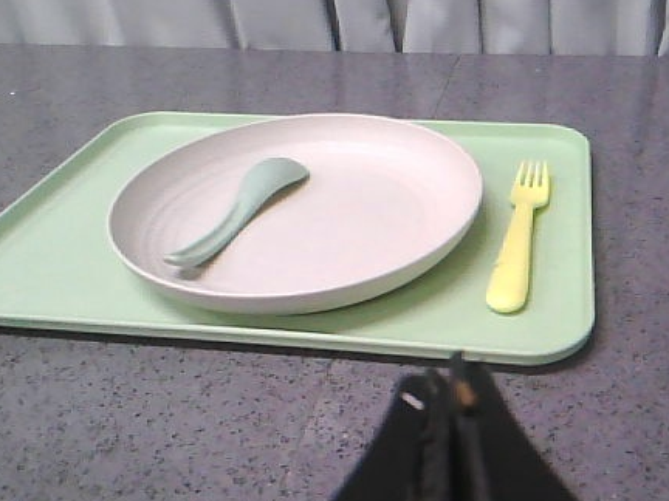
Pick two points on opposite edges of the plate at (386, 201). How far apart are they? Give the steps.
Physical size ≈ 21.9 cm
Edges: (109, 231), (480, 197)
Size in the image = √((480 - 109)² + (231 - 197)²) = 373 px
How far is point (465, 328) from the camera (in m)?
0.40
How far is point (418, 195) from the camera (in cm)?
52.4
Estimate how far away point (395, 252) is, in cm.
46.5
